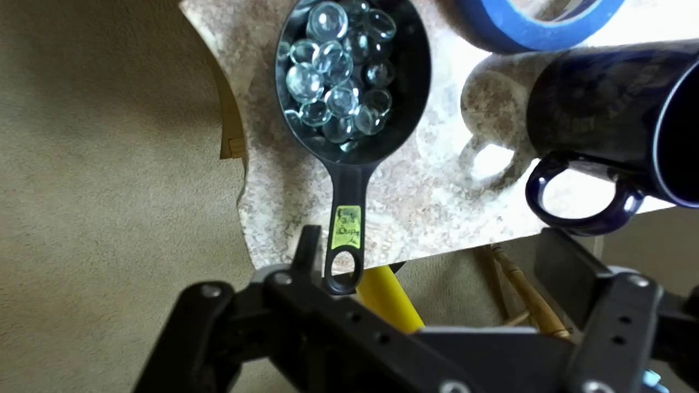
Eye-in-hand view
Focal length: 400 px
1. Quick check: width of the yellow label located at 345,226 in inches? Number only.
0.6
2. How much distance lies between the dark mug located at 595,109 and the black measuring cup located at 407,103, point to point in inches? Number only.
3.9
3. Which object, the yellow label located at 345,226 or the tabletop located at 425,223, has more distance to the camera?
tabletop
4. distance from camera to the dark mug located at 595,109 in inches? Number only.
8.5
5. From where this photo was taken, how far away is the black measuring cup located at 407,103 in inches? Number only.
9.0
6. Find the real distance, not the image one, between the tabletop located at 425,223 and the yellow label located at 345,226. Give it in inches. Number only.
3.0
